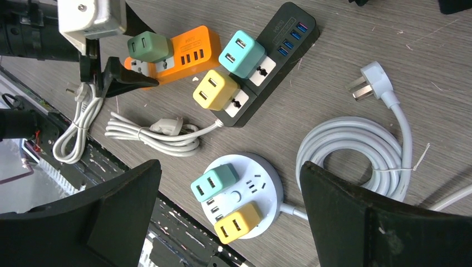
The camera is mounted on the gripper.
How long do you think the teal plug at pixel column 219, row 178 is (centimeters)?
5.6 cm.
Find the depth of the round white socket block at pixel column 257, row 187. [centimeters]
29.0 cm.
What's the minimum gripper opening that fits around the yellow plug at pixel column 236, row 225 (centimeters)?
2.5 cm.
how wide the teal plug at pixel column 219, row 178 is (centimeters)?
2.5 cm.
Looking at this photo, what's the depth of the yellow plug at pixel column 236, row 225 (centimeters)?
25.7 cm.
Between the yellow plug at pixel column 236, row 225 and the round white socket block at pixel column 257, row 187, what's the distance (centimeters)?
5.4 cm.
